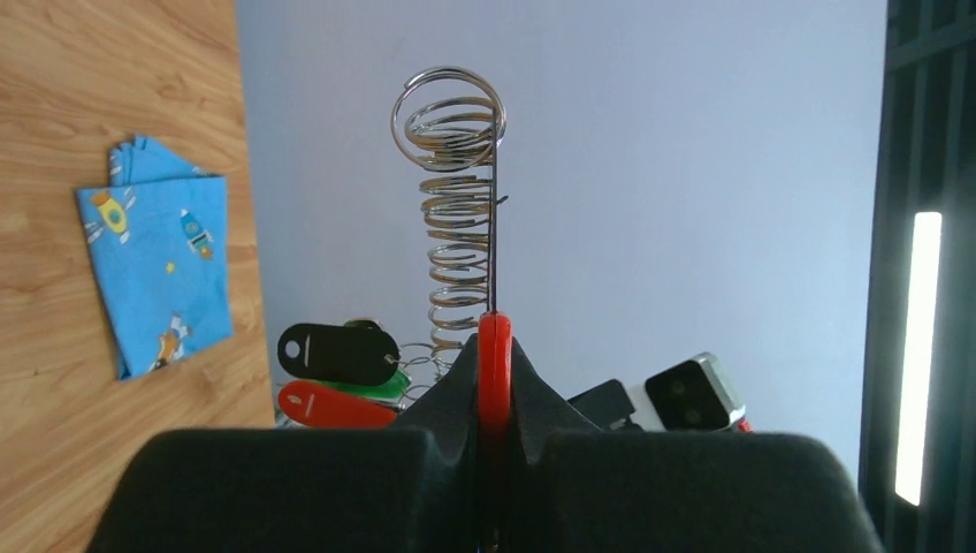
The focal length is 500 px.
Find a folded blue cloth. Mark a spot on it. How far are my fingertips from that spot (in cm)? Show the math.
Where the fingertips would meet: pixel (494, 343), depth: about 14.9 cm
Folded blue cloth: pixel (154, 260), depth: about 44.6 cm
Forward = object depth - fingertip depth = 44.6 - 14.9 = 29.7 cm
Right of the fingertips: about -31.0 cm
Down from the fingertips: about -3.7 cm
Total distance = sqrt(forward^2 + right^2 + down^2) = sqrt(29.7^2 + (-31.0)^2 + (-3.7)^2) = 43.1 cm
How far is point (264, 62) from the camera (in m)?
0.71
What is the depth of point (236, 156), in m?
0.63
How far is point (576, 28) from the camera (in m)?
0.72
